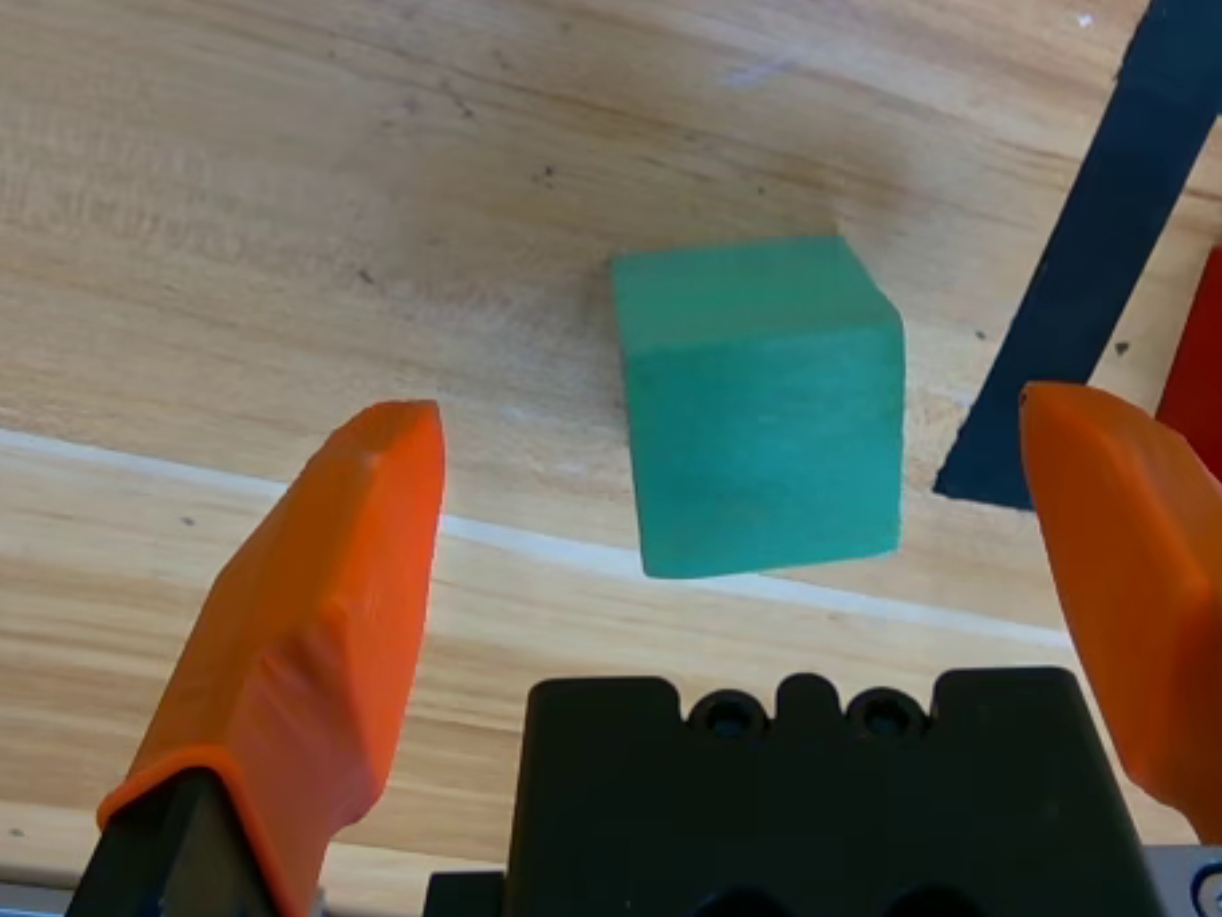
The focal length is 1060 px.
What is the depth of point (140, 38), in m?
0.160
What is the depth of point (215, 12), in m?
0.159
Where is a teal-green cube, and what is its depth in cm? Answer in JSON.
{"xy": [765, 349], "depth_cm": 14.7}
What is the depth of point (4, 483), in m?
0.190
